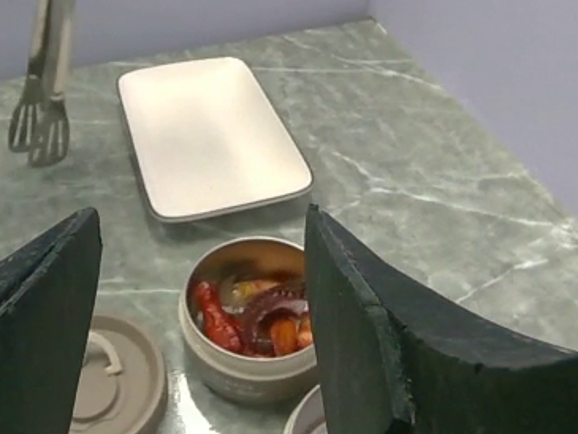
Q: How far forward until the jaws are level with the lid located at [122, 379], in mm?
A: 72 millimeters.
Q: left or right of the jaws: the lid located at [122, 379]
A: Left.
